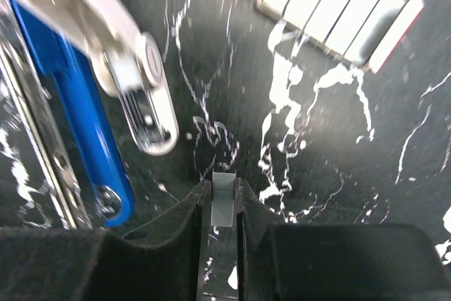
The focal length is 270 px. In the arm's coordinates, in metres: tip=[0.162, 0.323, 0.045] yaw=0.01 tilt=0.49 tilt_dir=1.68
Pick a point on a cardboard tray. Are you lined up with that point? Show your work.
Cardboard tray: at (391, 36)
Where the gripper would land: (223, 177)
Offset right in the picture ≈ 0.084 m
Offset up in the picture ≈ 0.075 m
Picture right, in the arm's axes = (cos(yaw), sin(yaw)) = (cos(0.01), sin(0.01)) = (1.000, 0.010)
Picture up, in the arm's axes = (-sin(yaw), cos(yaw)) = (-0.010, 1.000)
Move = offset right * picture right + offset up * picture up = 0.084 * (1.000, 0.010) + 0.075 * (-0.010, 1.000) = (0.083, 0.076) m
Goal = tip + move = (0.162, 0.323) + (0.083, 0.076) = (0.245, 0.399) m
Length of the move = sqrt(0.083^2 + 0.076^2) = 0.113 m
Lined up (within 0.02 m)? 0.113 >= 0.02, so no
